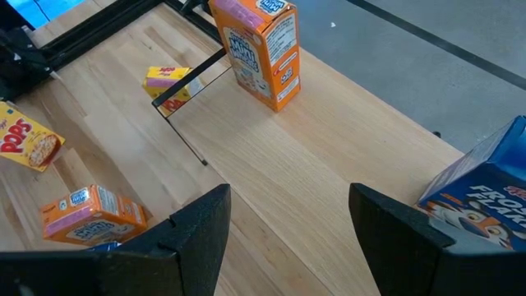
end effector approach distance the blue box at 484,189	5.2 cm
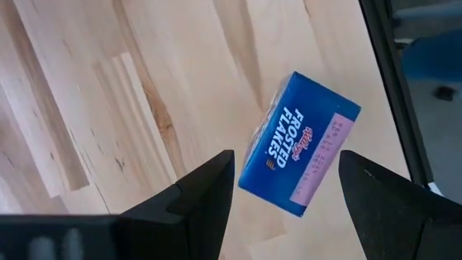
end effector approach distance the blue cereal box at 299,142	3.7 cm
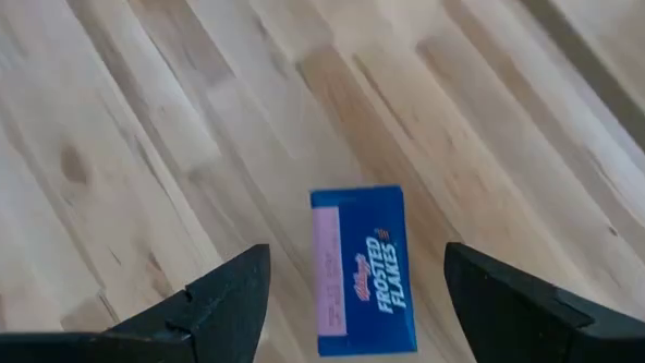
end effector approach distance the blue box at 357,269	3.6 cm
